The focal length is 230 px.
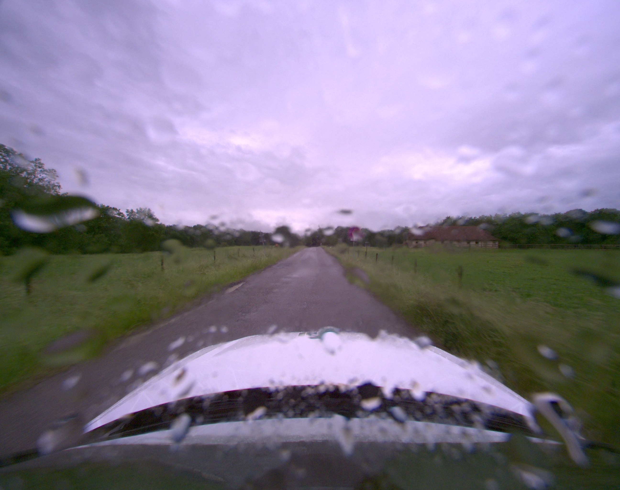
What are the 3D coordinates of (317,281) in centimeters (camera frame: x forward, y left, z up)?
(945, -14, -154)

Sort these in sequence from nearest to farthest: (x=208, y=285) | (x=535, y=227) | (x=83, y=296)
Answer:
(x=83, y=296) → (x=208, y=285) → (x=535, y=227)

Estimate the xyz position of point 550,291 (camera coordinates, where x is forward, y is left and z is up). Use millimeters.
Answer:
(9086, -9251, -1836)

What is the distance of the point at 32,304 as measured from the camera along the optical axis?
454cm

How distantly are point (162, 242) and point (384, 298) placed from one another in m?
71.2

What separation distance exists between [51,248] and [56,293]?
2179 inches

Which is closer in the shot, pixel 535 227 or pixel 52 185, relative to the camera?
pixel 52 185

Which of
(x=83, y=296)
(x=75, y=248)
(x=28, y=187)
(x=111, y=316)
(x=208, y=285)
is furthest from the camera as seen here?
(x=75, y=248)

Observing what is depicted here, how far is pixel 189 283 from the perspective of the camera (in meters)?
7.08

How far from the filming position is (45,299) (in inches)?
198

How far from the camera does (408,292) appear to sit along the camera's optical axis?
5.23 metres

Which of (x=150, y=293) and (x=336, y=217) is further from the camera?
(x=336, y=217)

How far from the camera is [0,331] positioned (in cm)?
321

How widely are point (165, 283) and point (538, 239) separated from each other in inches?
3914

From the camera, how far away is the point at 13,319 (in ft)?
13.3

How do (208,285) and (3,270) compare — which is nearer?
(208,285)

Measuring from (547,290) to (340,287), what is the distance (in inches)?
324

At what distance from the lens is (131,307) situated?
203 inches

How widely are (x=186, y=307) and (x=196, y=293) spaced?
107 cm

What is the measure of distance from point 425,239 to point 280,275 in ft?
250

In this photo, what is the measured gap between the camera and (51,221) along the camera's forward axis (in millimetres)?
41510

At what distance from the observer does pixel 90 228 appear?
7919 cm

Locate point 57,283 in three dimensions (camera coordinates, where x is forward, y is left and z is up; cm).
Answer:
(559, 619, -95)
